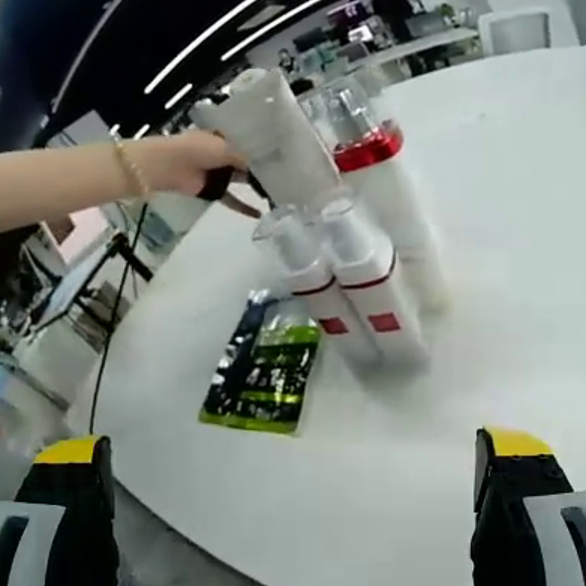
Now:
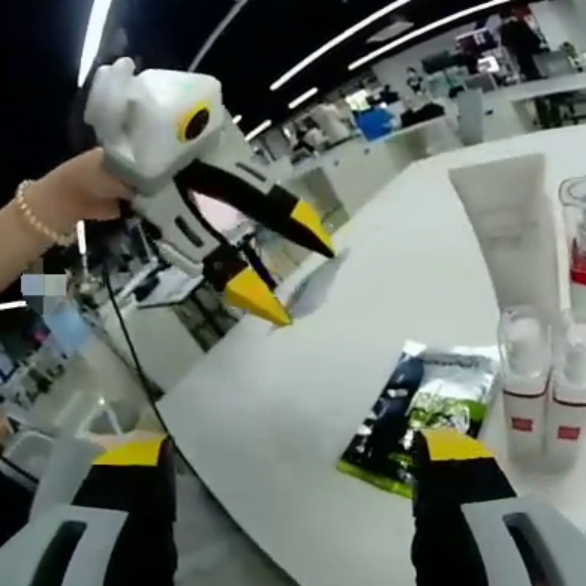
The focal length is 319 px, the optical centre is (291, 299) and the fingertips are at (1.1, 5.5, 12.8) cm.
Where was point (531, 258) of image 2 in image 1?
[295, 165]
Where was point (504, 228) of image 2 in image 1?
[263, 147]
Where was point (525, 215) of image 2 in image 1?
[277, 127]
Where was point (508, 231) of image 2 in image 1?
[267, 148]
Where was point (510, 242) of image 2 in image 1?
[272, 157]
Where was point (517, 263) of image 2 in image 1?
[284, 172]
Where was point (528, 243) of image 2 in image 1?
[287, 152]
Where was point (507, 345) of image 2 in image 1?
[271, 243]
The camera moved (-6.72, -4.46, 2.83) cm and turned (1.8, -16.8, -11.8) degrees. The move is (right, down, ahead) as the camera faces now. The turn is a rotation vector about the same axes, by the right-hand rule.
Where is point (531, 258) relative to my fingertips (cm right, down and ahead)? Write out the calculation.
Same point in image 1: (295, 165)
Lens distortion: too large to triangulate
Depth by eye ≈ 14.5 cm
Right of the camera ≈ 13.9 cm
Down from the camera ≈ -2.4 cm
Offset = (right, down, depth) − fingertips = (13.9, -2.4, 14.5) − (1.1, 5.5, 12.8) = (12.8, -7.9, 1.7) cm
Between the fingers? no
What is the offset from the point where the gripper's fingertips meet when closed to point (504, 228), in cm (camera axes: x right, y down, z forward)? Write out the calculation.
Same point in image 1: (263, 147)
Lens distortion: too large to triangulate
Depth by eye ≈ 14.9 cm
Right of the camera ≈ 12.1 cm
Down from the camera ≈ -4.1 cm
Offset = (right, down, depth) − fingertips = (12.1, -4.1, 14.9) − (1.1, 5.5, 12.8) = (11.0, -9.6, 2.1) cm
Between the fingers? no
